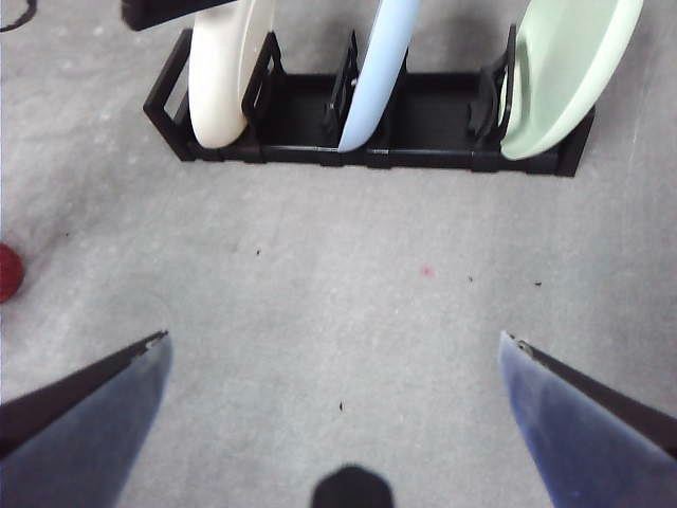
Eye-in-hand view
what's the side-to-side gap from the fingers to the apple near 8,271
About 0.318 m left, I think.
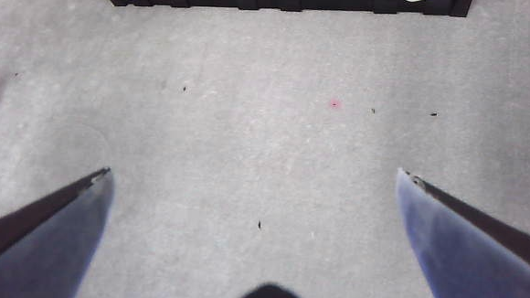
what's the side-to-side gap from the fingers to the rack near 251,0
About 0.014 m left, I think.
